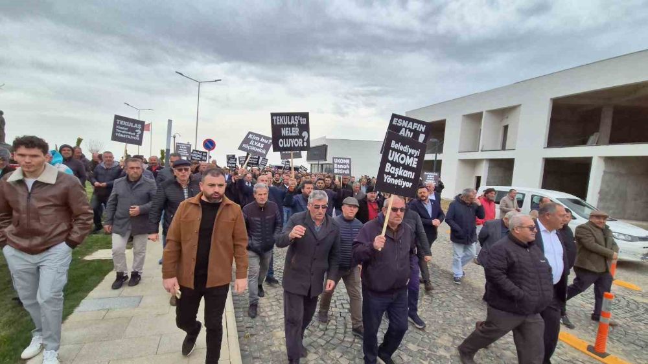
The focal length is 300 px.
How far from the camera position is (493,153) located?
25094 mm

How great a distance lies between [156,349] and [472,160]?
98.7ft

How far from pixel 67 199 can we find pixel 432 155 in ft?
116

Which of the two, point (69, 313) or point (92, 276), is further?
point (92, 276)

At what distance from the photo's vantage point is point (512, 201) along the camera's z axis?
29.1ft

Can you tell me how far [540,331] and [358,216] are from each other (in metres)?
3.42

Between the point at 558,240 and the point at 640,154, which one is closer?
the point at 558,240

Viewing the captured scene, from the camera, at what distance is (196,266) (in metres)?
2.78

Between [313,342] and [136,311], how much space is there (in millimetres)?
2340

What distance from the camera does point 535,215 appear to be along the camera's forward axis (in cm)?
495

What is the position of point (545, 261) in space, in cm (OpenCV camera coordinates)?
(227, 82, 307)

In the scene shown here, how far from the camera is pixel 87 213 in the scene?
296 centimetres

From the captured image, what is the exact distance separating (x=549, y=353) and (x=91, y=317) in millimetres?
5378

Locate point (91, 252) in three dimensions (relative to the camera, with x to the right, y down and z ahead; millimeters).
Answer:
(-4762, 1454, 6145)

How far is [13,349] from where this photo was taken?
9.65 ft

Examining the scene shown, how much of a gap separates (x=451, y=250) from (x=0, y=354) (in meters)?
8.96

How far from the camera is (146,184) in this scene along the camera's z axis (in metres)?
4.70

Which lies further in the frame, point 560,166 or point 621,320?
point 560,166

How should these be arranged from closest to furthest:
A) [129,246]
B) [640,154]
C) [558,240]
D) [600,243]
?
[558,240] → [600,243] → [129,246] → [640,154]

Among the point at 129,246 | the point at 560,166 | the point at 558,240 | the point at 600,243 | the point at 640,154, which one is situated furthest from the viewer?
the point at 560,166

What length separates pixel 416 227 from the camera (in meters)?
4.25

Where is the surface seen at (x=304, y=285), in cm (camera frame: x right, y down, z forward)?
(-20, 108, 310)

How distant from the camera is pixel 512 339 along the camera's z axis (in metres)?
3.98
